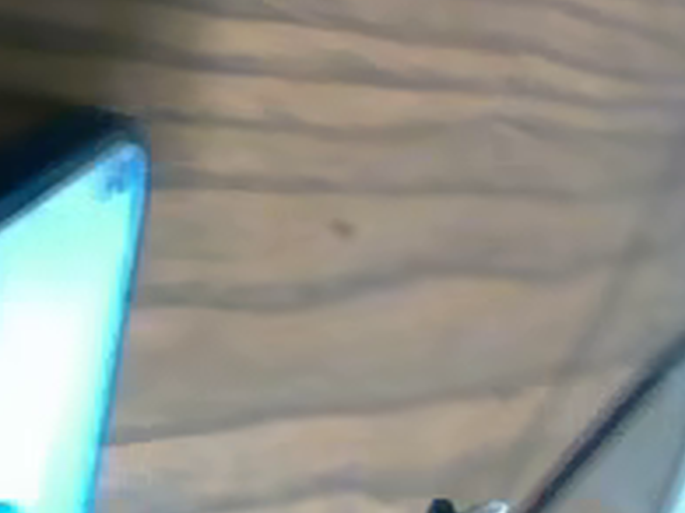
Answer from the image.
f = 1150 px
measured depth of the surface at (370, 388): 7.7 inches
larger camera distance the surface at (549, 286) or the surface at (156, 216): The surface at (549, 286)
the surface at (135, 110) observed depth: 4.6 inches
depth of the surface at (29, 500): 4.5 inches
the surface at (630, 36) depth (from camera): 9.1 inches
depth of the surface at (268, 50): 5.3 inches
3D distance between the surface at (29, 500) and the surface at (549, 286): 6.0 inches
